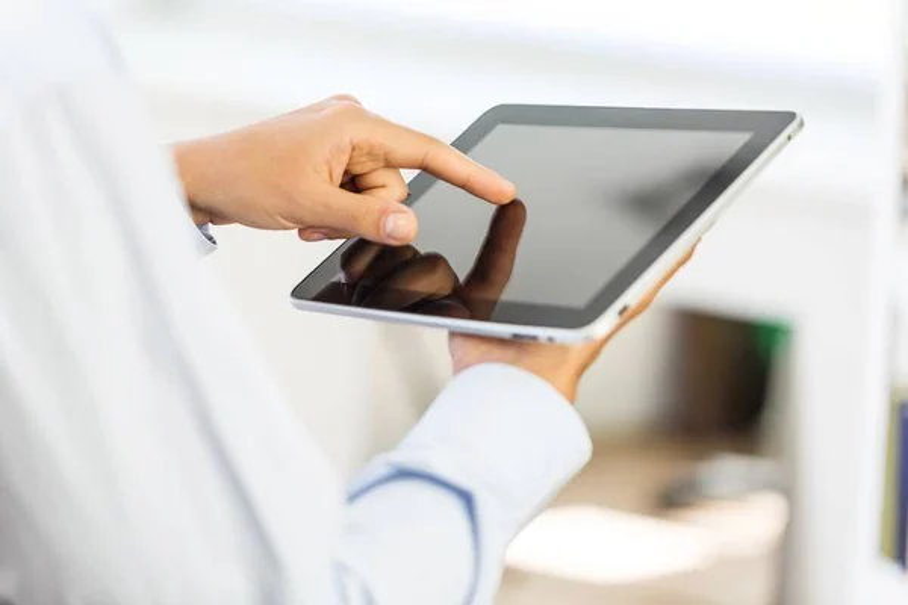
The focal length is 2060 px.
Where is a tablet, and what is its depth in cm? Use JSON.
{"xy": [554, 223], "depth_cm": 113.9}
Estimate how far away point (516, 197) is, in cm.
117.2
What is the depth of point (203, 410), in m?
0.90
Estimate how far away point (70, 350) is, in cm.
87.6
